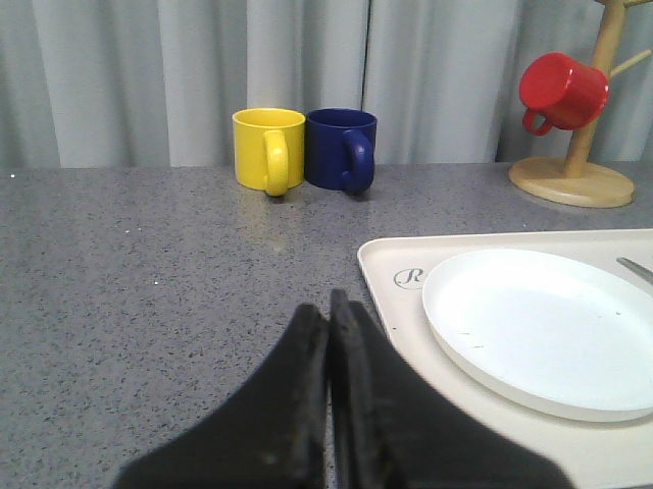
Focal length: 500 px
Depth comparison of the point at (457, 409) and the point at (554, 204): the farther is the point at (554, 204).
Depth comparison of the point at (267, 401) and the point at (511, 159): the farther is the point at (511, 159).
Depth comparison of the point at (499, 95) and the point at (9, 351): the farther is the point at (499, 95).
